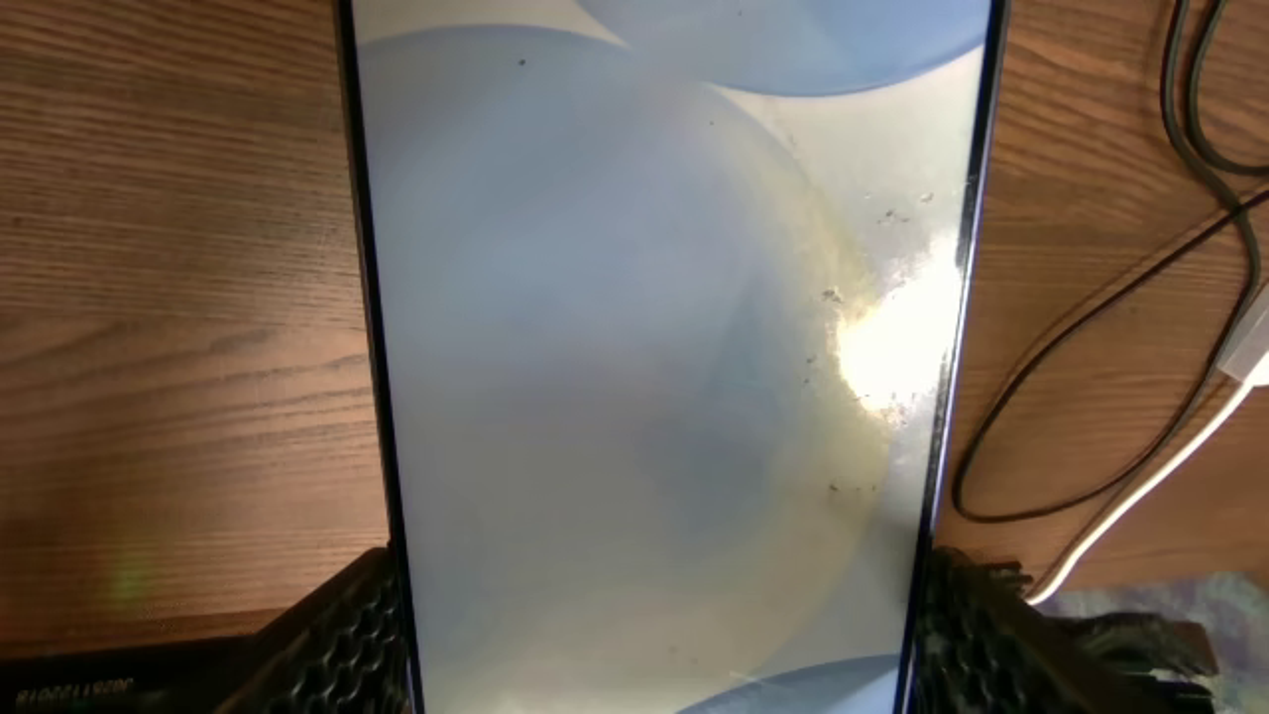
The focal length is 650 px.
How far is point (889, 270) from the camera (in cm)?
8.1
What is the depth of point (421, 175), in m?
0.07
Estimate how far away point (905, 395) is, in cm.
8.6
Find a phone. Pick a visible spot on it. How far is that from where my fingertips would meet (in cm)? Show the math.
Where the fingertips would meet: pixel (630, 586), depth ~ 9.5 cm
Phone: pixel (667, 177), depth ~ 7.7 cm
Ahead = object depth - fingertip depth = 7.7 - 9.5 = -1.8 cm
Right of the fingertips ~ 0.5 cm
Down from the fingertips ~ -5.5 cm
Distance = sqrt(ahead**2 + right**2 + down**2) = sqrt((-1.8)**2 + 0.5**2 + (-5.5)**2) = 5.8 cm
